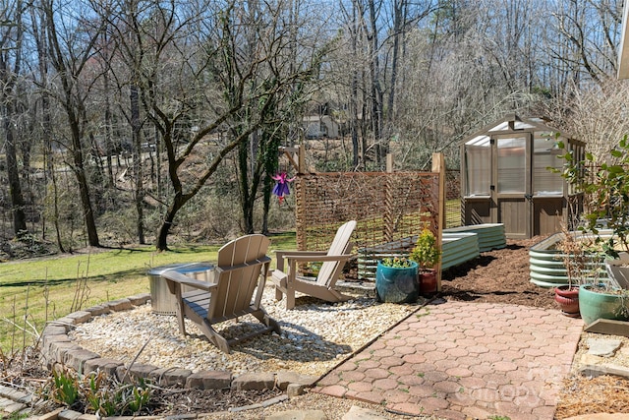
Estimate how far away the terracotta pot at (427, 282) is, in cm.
571.9
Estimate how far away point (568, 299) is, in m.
4.723
